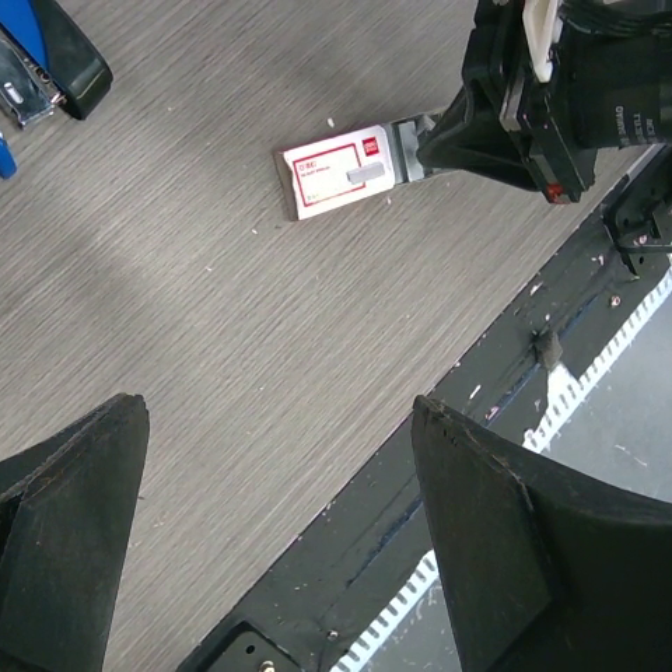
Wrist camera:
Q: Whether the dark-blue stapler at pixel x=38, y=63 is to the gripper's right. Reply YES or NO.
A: NO
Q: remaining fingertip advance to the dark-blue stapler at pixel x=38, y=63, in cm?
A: 16.0
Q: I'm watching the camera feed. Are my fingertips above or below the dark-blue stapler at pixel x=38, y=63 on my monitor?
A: below
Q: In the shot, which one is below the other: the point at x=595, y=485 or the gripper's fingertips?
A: the point at x=595, y=485
